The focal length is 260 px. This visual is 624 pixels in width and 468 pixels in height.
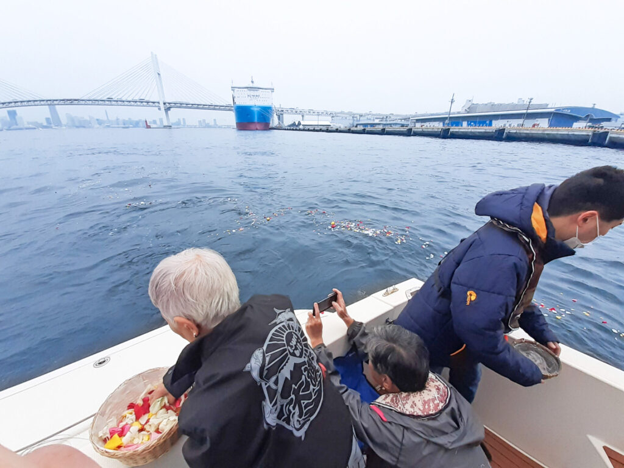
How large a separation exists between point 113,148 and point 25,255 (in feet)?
74.3

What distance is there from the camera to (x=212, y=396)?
0.79 m

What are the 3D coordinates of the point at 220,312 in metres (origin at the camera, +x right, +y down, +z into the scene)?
(-0.34, 0.29, 0.97)

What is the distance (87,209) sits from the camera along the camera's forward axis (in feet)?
23.4

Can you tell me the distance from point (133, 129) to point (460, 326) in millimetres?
90329

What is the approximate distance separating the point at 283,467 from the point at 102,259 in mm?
5359

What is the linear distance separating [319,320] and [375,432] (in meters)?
0.72

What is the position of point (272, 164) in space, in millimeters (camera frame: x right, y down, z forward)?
(-2326, -4031, 15180)

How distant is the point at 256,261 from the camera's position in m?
4.75

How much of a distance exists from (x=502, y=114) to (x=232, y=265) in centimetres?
6936

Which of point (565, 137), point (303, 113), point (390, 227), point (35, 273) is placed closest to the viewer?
point (35, 273)

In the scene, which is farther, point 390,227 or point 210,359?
point 390,227

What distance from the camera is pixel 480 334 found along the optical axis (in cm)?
121

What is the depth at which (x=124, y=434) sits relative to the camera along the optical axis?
3.76 feet

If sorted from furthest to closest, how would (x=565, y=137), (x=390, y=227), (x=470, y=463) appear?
(x=565, y=137), (x=390, y=227), (x=470, y=463)

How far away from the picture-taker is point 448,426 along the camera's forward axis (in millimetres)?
1085

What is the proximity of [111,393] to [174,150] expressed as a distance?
23.5 meters

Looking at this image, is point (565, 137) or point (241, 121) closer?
point (565, 137)

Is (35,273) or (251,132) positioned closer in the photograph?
(35,273)

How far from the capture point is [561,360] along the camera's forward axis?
1.65 metres

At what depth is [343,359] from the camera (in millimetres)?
2018

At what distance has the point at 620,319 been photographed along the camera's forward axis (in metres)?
3.68

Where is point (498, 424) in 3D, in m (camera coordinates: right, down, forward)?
(1.42, 1.44, 1.97)
